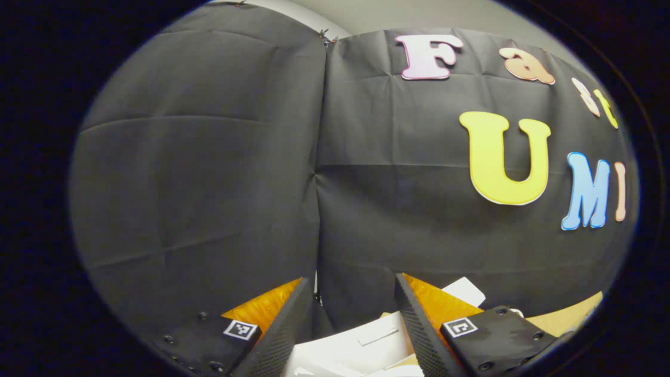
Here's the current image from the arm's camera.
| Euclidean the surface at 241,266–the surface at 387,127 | 72.4 cm. |
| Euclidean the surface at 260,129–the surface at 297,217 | 38.2 cm. |
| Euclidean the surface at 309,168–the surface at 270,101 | 33.3 cm. |
